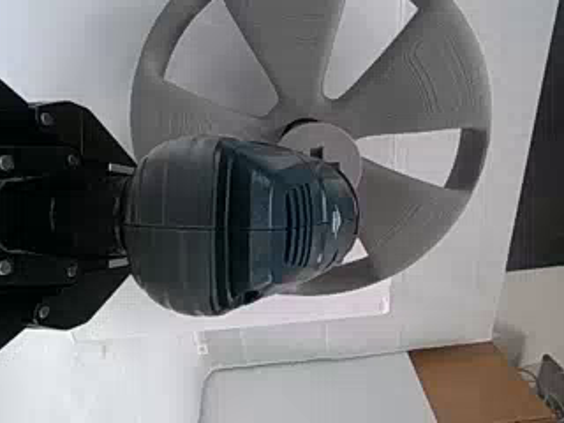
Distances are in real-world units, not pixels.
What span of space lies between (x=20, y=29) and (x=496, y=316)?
5.042ft

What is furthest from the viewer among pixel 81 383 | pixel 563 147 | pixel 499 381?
pixel 499 381

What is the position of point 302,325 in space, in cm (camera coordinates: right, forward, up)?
(6.5, 121.7, -36.5)

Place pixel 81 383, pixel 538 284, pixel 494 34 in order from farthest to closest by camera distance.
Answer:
1. pixel 538 284
2. pixel 494 34
3. pixel 81 383

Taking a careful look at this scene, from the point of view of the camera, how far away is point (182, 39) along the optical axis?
13.89 inches

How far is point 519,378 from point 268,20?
1.398 metres

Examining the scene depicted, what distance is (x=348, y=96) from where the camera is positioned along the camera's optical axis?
0.973 feet

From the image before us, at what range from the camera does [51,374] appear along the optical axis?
43.6cm

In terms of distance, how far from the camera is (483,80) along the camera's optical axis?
0.272m

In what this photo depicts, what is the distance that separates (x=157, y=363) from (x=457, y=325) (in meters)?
0.988

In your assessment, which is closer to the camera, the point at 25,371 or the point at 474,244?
the point at 25,371

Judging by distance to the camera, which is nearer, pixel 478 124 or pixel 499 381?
pixel 478 124

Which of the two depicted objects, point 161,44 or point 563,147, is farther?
point 563,147

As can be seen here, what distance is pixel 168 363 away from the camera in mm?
869

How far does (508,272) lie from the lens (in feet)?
4.207

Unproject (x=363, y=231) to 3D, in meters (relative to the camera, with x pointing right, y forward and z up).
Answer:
(0.071, 0.327, -0.018)

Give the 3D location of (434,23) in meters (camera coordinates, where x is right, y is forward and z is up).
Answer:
(0.104, 0.258, 0.128)

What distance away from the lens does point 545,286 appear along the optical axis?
1.328 meters

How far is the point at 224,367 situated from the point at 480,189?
97.8 cm

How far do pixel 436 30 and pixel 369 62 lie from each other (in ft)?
0.386

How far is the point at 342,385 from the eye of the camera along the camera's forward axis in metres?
1.210

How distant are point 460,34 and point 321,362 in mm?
1205

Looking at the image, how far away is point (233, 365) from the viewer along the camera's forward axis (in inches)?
49.70
